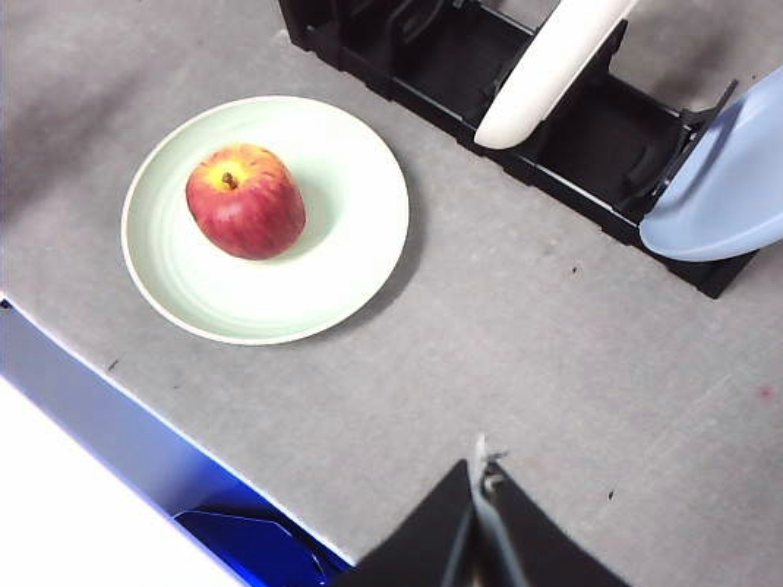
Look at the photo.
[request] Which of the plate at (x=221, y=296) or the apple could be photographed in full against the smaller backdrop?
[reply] The apple.
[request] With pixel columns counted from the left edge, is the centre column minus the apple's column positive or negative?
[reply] Positive.
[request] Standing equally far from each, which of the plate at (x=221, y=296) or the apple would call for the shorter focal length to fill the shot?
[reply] The plate.
